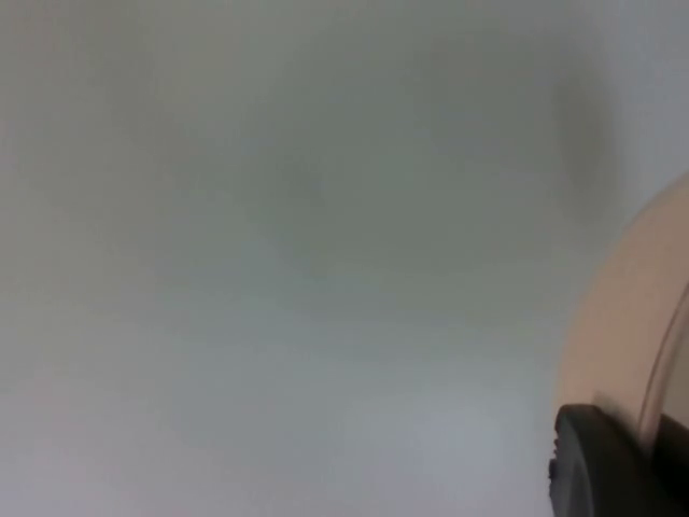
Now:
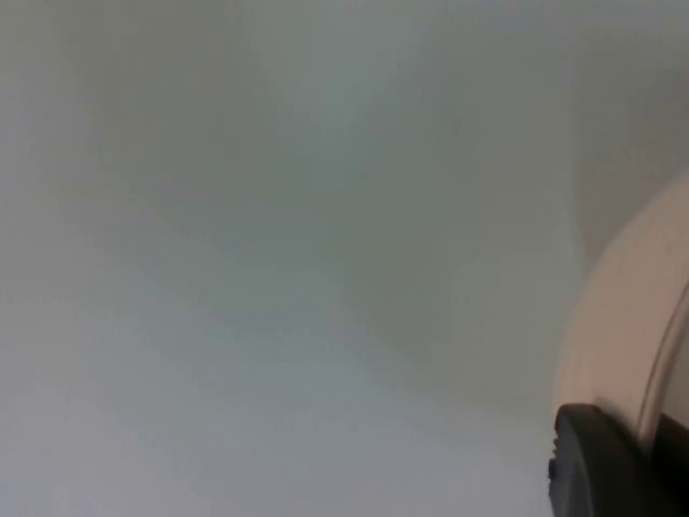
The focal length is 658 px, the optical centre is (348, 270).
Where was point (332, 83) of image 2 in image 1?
[228, 461]
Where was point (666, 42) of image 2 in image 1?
[486, 412]
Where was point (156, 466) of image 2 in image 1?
out of view
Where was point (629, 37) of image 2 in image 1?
[457, 410]
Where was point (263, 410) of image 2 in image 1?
out of view
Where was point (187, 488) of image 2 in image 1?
out of view
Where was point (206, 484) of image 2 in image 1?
out of view
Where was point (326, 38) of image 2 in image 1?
[223, 429]
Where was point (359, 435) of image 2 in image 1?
out of view
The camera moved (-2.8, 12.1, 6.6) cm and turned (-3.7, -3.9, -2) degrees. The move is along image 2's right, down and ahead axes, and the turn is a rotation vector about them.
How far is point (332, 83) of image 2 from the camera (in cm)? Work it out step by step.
Match in image 1: (228, 461)
Lens distortion: small
Corrected for the turn = (228, 461) rotated by (3.7, 3.9, 2) degrees = (270, 411)
Parallax in y = 411 − 83 = 328 px
Pixels from centre = 411 − 270 = 141 px
Depth = (focal length × move down − pixels from centre × move ahead) ÷ parallax = (658 × 12.1 − 141 × 6.6) ÷ 328 = (7961.8 − 930.6) ÷ 328 = 7031.2 ÷ 328 = 21.4 cm
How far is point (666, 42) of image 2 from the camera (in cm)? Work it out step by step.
Match in image 1: (486, 412)
Lens distortion: small
Corrected for the turn = (486, 412) rotated by (3.7, 3.9, 2) degrees = (527, 376)
Parallax in y = 376 − 42 = 334 px
Pixels from centre = 376 − 270 = 106 px
Depth = (focal length × move down − pixels from centre × move ahead) ÷ parallax = (658 × 12.1 − 106 × 6.6) ÷ 334 = (7961.8 − 699.6) ÷ 334 = 7262.2 ÷ 334 = 21.7 cm
